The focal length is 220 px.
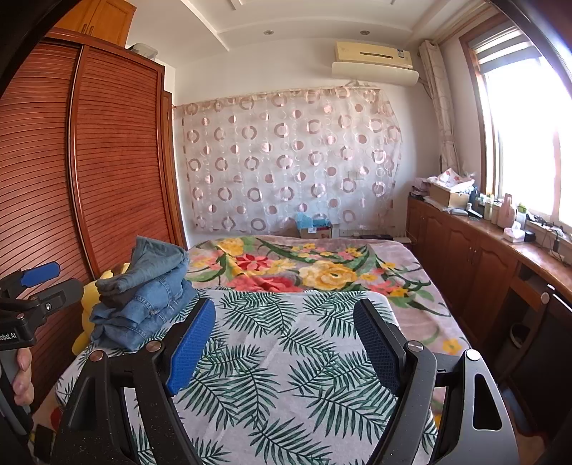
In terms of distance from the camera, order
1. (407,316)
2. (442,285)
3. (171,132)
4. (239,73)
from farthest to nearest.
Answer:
1. (171,132)
2. (239,73)
3. (442,285)
4. (407,316)

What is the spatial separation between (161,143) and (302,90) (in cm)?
142.1

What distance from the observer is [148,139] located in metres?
1.017

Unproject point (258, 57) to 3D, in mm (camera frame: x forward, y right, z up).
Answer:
(1655, -267, 1923)

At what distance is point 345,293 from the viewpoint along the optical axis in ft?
1.846

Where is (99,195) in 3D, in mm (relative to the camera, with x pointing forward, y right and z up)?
(713, -827, 219)

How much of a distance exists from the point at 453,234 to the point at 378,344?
167.3 centimetres

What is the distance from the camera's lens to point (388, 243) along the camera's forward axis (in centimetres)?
146.6

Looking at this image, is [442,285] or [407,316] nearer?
[407,316]

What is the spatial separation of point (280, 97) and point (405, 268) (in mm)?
1859

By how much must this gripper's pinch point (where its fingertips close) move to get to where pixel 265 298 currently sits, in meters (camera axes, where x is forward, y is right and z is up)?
(0.391, -0.047, -0.095)

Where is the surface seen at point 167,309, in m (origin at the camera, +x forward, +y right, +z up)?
(0.376, -0.229, -0.128)

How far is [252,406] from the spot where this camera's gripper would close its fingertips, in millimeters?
237

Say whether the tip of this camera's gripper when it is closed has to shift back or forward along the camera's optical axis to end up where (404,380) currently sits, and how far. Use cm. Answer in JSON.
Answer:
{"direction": "back", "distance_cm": 6.7}

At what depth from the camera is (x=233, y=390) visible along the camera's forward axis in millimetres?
279

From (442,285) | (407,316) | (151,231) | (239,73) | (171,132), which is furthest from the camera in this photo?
(171,132)

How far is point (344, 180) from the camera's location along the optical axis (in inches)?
80.74

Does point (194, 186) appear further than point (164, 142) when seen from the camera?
Yes

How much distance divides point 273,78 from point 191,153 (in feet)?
3.840

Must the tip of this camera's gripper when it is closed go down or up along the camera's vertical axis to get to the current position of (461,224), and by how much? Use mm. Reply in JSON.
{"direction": "up", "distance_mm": 174}

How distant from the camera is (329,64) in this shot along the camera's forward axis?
5.337 feet

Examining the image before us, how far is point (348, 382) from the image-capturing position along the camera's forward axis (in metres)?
0.288

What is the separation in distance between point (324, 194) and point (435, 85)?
5.492 feet

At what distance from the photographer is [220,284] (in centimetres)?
103.2

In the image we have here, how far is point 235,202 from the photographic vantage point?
2.234m

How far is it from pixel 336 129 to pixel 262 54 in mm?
1149
